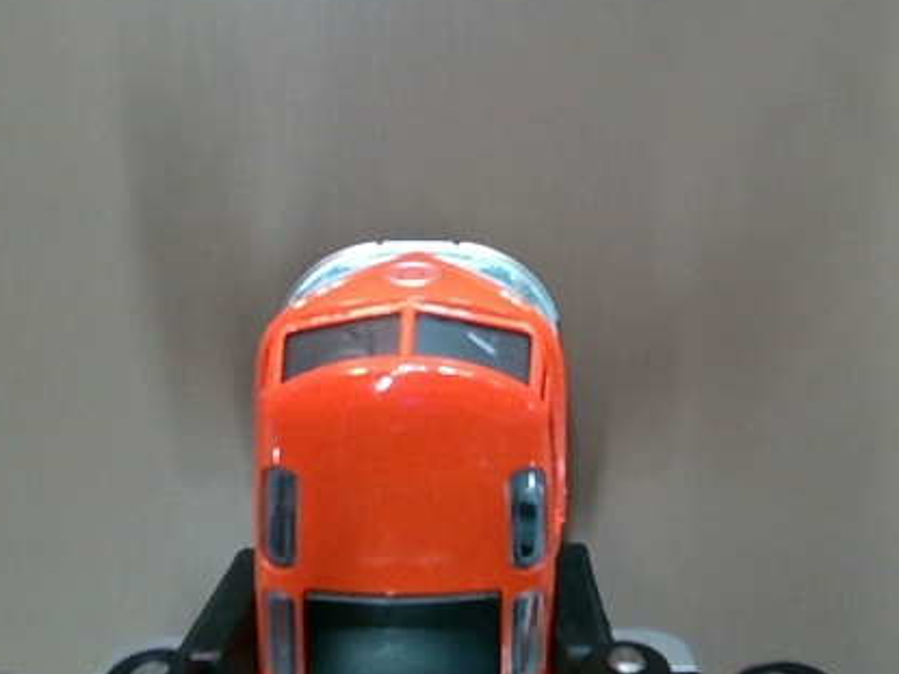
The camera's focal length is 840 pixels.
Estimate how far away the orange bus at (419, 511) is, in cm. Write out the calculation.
True span ≈ 4.6 cm
Opposite edges: (258, 511), (564, 511)
Span in the image = 564 - 258 = 306 px
Depth = focal length * true span / span in the image = 840 * 4.6 / 306 = 12.6 cm
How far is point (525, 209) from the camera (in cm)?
16.0
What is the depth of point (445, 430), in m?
0.118
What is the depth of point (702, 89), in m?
0.158
